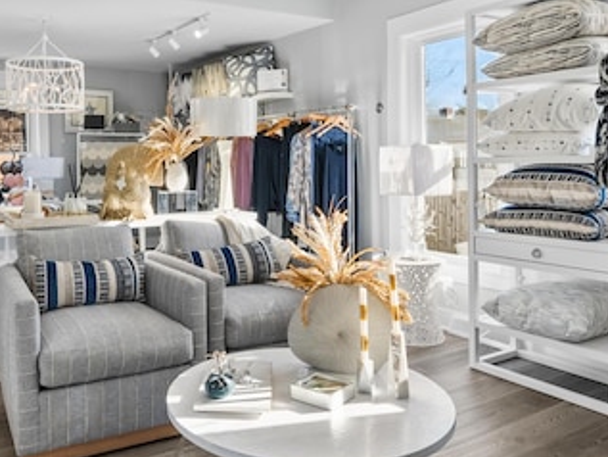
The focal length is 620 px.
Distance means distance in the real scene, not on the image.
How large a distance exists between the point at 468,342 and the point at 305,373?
1959 mm

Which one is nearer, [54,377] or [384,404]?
[384,404]

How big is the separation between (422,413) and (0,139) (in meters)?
6.12

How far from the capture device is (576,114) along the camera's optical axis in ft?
10.1

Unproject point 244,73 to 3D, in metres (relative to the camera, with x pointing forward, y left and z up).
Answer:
(5.72, 0.57, 1.46)

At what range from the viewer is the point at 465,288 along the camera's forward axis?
14.4ft

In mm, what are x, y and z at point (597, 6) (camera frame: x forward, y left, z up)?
(3030, -1339, 1038)

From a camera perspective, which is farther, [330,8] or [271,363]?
[330,8]

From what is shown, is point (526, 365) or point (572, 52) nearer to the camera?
point (572, 52)

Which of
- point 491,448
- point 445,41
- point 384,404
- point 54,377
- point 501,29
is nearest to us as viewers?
point 384,404

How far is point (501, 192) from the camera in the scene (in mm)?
3360

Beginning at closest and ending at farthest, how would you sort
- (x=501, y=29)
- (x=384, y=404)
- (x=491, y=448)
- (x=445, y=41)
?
(x=384, y=404), (x=491, y=448), (x=501, y=29), (x=445, y=41)

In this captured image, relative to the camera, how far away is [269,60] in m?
5.60

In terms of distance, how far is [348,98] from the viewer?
4946 mm

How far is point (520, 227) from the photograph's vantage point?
3313 millimetres

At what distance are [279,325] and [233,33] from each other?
318cm

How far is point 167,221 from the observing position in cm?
345

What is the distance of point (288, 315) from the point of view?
311 centimetres

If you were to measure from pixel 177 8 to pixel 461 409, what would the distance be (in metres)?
3.25

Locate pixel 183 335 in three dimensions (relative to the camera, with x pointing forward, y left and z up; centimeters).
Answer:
(259, 52, -44)

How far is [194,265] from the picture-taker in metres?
3.13

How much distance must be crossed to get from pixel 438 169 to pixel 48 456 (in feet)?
8.75

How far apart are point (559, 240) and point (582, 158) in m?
0.40
